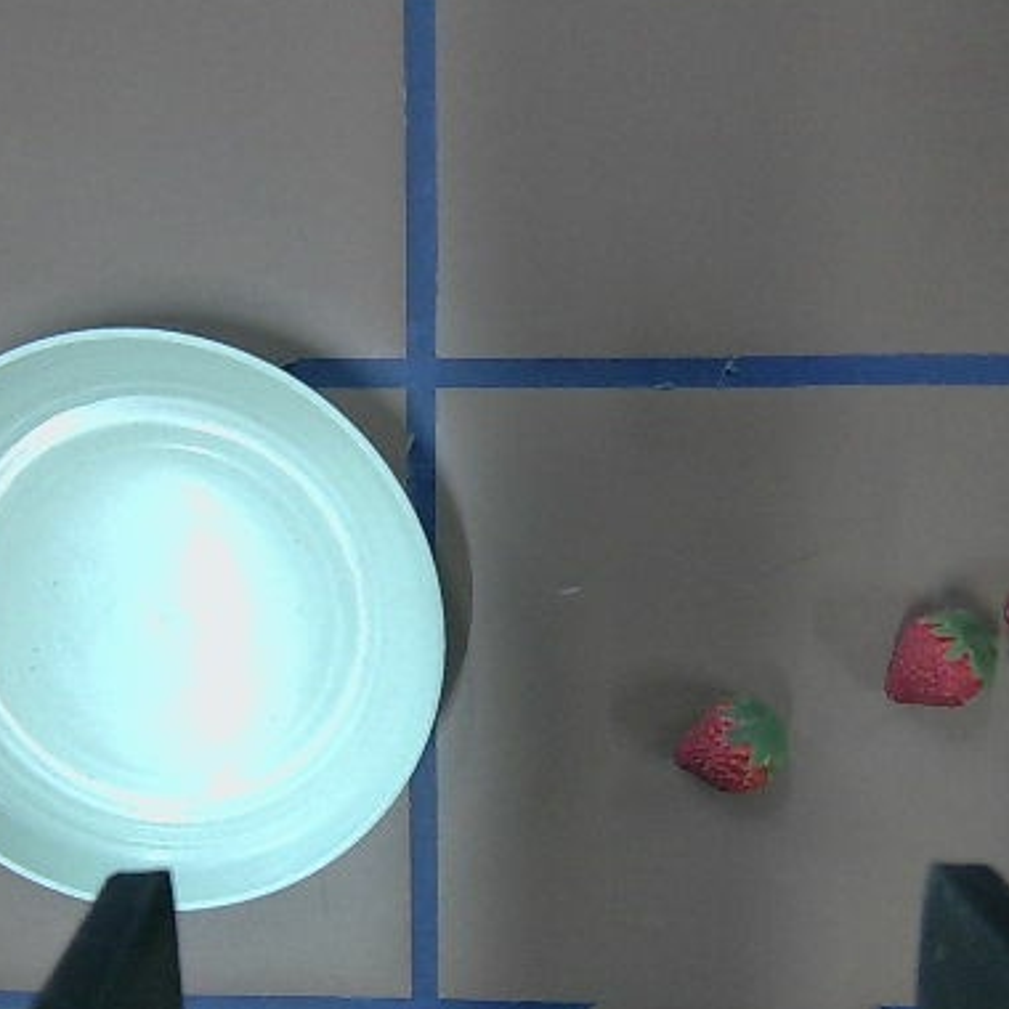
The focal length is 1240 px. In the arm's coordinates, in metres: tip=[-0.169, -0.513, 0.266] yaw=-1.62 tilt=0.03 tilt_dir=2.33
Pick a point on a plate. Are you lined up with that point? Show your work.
Plate: pixel (147, 614)
Where the gripper would land: (526, 534)
Offset right in the image ≈ -0.129 m
Offset up in the image ≈ -0.025 m
Image right, in the arm's axes = (cos(yaw), sin(yaw)) = (cos(-1.62), sin(-1.62)) = (-0.049, -0.999)
Image up, in the arm's axes = (-sin(yaw), cos(yaw)) = (0.999, -0.049)
Move = offset right * image right + offset up * image up = -0.129 * (-0.049, -0.999) + (-0.025) * (0.999, -0.049) = (-0.019, 0.130) m
New position = tip + move = (-0.169, -0.513) + (-0.019, 0.130) = (-0.188, -0.383) m
Length of the move = sqrt((-0.019)^2 + 0.130^2) = 0.131 m
Lined up (within 0.02 m)? 0.131 >= 0.02, so no
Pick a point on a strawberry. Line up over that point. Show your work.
Strawberry: pixel (734, 744)
Where the gripper would land: (526, 534)
Offset right in the image ≈ 0.067 m
Offset up in the image ≈ -0.067 m
Image right, in the arm's axes = (cos(yaw), sin(yaw)) = (cos(-1.62), sin(-1.62)) = (-0.049, -0.999)
Image up, in the arm's axes = (-sin(yaw), cos(yaw)) = (0.999, -0.049)
Move = offset right * image right + offset up * image up = 0.067 * (-0.049, -0.999) + (-0.067) * (0.999, -0.049) = (-0.070, -0.064) m
New position = tip + move = (-0.169, -0.513) + (-0.070, -0.064) = (-0.239, -0.577) m
Length of the move = sqrt((-0.070)^2 + (-0.064)^2) = 0.095 m
Lined up to begin with (within 0.02 m)? 0.095 >= 0.02, so no
